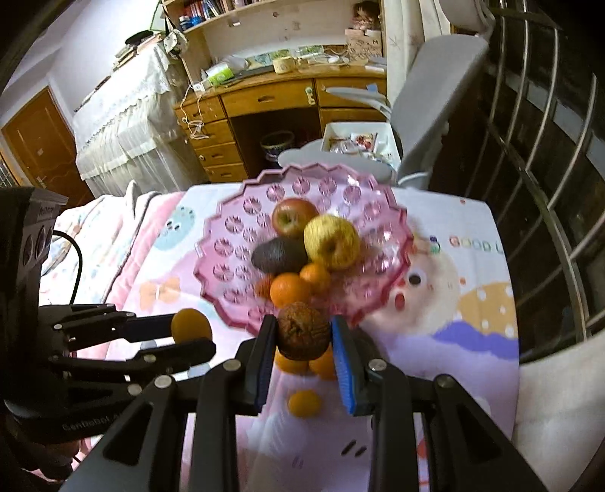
To grasp the brown wrinkled fruit located at (303, 330), the gripper must open about 1.0 inches.
Ranking the brown wrinkled fruit located at (303, 330) and the pink plate located at (349, 195) by depth, the farther comes out as the pink plate.
In camera coordinates, the pastel cartoon cloth located at (284, 451) has a depth of 7.9 inches.
